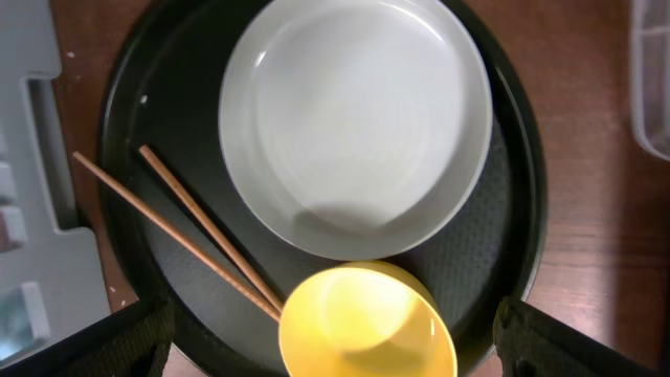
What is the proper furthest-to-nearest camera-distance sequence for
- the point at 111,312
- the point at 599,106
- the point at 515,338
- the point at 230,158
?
the point at 111,312
the point at 230,158
the point at 599,106
the point at 515,338

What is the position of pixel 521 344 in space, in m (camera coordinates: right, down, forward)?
(0.046, 0.038, 0.081)

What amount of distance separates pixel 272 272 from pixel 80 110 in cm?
25.2

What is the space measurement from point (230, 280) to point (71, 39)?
0.902ft

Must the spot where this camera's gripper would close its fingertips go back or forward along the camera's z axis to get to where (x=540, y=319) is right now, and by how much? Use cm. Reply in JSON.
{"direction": "back", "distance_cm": 1.9}

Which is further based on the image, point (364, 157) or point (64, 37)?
point (64, 37)

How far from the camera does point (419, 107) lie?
0.224m

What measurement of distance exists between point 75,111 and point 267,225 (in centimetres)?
24.4

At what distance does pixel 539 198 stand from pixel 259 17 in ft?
0.688

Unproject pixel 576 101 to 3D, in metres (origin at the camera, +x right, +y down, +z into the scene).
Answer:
(0.146, -0.052, 0.201)

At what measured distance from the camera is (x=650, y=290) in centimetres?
20.5

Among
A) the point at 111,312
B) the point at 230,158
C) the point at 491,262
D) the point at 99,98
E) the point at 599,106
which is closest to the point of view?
the point at 599,106

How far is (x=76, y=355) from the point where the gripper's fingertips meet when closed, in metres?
0.057

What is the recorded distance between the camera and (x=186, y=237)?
312 mm

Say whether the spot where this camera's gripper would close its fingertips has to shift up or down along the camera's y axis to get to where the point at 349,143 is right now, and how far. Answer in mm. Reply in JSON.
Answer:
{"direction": "up", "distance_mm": 66}

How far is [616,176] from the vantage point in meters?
0.201

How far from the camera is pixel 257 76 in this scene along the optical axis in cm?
25.1

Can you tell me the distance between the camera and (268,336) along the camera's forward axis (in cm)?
30.4

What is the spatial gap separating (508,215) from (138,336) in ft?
0.702

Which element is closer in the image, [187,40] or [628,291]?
[628,291]

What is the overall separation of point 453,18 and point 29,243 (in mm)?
390

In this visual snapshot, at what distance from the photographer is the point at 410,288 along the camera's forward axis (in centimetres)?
20.7

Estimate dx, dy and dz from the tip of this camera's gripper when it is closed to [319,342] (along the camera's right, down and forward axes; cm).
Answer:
(-1.0, 8.7, 17.2)

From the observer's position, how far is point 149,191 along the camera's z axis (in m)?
0.318

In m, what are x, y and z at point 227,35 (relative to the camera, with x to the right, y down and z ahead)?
(-0.081, -0.119, 0.263)

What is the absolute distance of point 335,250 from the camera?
9.85 inches

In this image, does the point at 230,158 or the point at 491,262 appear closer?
the point at 491,262
